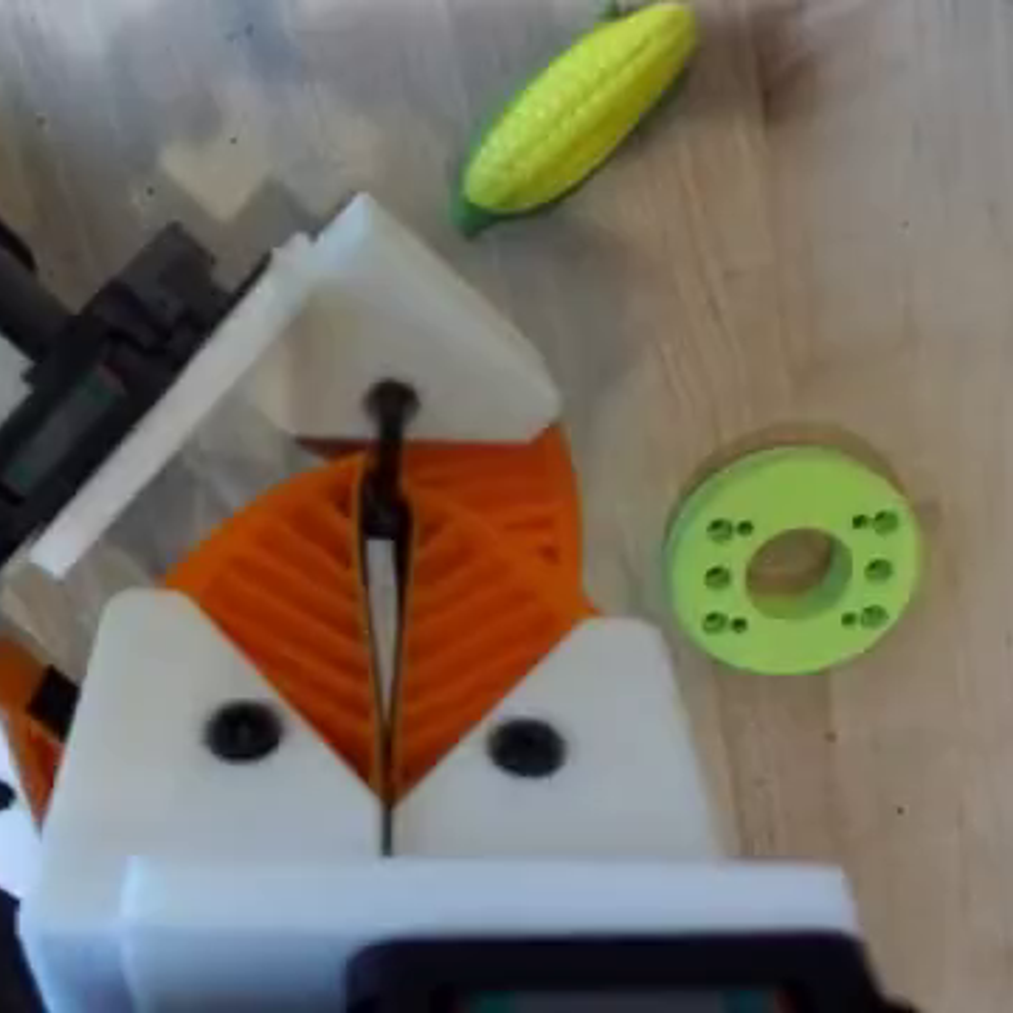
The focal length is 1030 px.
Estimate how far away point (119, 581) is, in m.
0.417
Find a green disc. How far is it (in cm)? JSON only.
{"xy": [794, 558], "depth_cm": 39.1}
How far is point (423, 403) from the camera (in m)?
0.197
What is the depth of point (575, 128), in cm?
31.3
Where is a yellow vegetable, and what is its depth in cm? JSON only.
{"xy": [572, 111], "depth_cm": 31.2}
